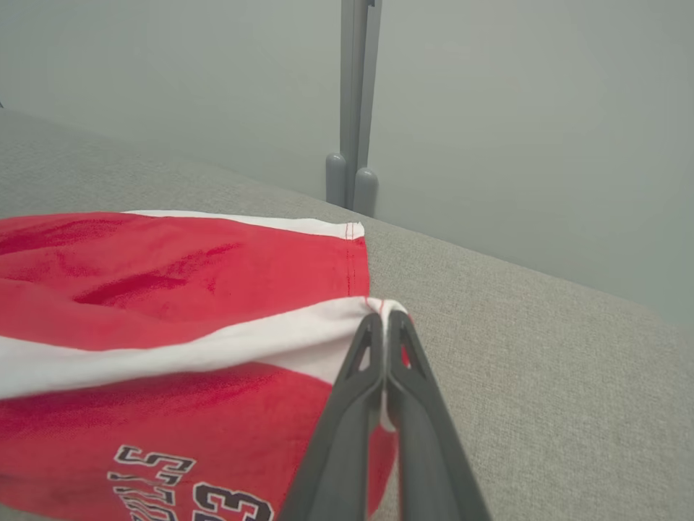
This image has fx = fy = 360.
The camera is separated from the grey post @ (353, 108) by 603 millimeters.
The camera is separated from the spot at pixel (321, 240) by 316 millimeters.
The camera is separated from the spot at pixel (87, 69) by 784 millimeters.
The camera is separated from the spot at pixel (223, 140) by 762 millimeters.
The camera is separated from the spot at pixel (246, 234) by 307 millimeters.
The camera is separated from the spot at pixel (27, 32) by 781 millimeters.
